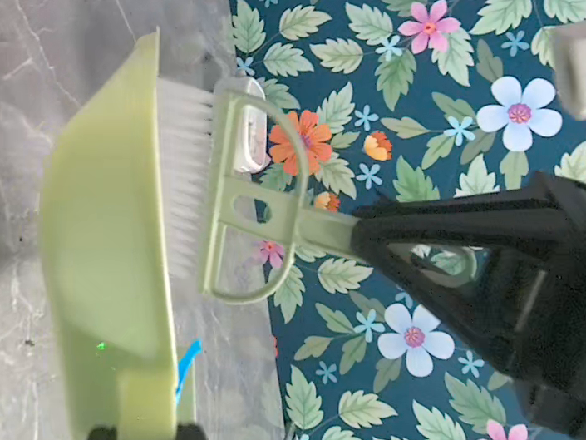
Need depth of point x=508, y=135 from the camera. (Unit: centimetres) Around 78.3 cm
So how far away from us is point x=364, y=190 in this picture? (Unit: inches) Around 31.9 in
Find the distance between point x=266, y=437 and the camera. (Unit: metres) Around 0.671 m
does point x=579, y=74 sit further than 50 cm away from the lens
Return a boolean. False
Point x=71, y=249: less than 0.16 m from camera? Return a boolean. True
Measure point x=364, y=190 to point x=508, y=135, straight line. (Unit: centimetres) Around 18.4 cm
